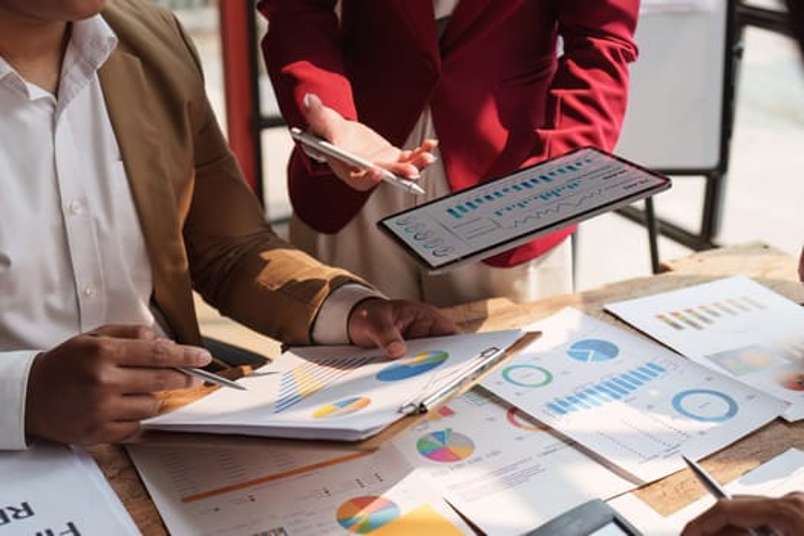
Please give distance of the tablet computer at pixel [518, 209] from the clipboard at pixel [345, 388]. Answer in m. Answer in a sentence.
The tablet computer at pixel [518, 209] and the clipboard at pixel [345, 388] sit about 0.21 meters from each other.
If I drew a straight line from the black pen at pixel [210, 377] to the white shirt cuff at pixel [339, 314], how long would it be? Answer in m. Answer in a sentence.
The real-world distance between the black pen at pixel [210, 377] and the white shirt cuff at pixel [339, 314] is approximately 0.19 meters.
What's the range from the camera to the tablet computer at pixel [518, 209]? Answer in m. Answer in a sentence.
In this image, the depth of the tablet computer at pixel [518, 209] is roughly 1.29 meters.
Is the clipboard at pixel [345, 388] less than 0.88 meters away from where the picture was taken?
No
